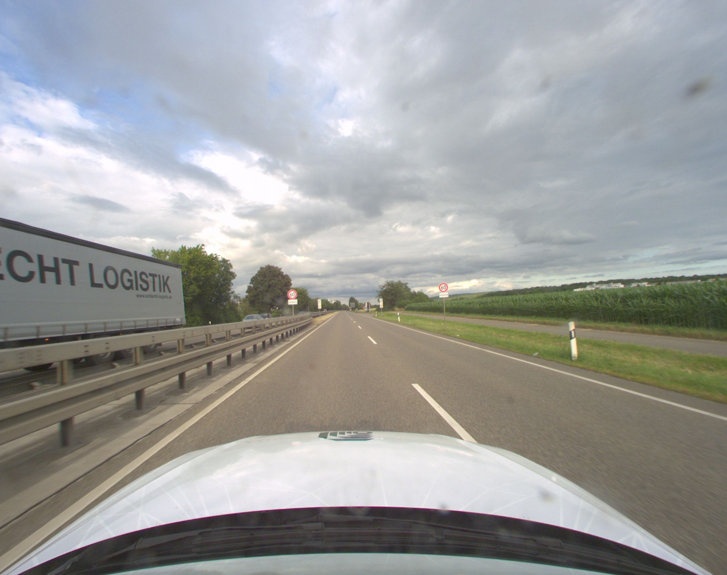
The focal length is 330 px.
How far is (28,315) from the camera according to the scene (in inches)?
300

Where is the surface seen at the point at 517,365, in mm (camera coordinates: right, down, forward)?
(3895, 1966, 8613)

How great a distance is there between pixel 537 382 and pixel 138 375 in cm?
691

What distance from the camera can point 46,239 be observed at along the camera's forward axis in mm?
8463

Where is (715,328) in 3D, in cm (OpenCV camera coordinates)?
(1382, 165, 1398)

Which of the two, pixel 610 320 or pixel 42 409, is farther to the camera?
pixel 610 320

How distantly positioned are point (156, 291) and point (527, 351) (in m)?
14.4

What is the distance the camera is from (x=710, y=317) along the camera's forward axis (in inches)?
556

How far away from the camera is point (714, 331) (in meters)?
13.1

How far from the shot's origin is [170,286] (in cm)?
1481

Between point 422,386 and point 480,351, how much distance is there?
18.7 feet

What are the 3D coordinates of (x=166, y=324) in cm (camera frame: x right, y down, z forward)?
(-879, 163, 1394)

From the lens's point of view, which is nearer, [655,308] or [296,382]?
[296,382]

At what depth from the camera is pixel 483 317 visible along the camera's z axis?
33.3 m

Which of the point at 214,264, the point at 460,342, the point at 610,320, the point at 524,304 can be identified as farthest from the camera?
the point at 214,264

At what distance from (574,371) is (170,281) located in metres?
15.7

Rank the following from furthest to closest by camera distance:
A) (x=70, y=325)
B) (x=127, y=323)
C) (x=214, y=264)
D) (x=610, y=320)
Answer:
(x=214, y=264), (x=610, y=320), (x=127, y=323), (x=70, y=325)

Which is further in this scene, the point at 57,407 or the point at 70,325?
the point at 70,325

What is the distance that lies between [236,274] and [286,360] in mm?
43309

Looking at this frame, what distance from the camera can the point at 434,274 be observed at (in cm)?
2168

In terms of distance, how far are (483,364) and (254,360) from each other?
259 inches

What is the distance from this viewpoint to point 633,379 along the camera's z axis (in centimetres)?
681

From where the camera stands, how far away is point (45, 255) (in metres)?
8.34
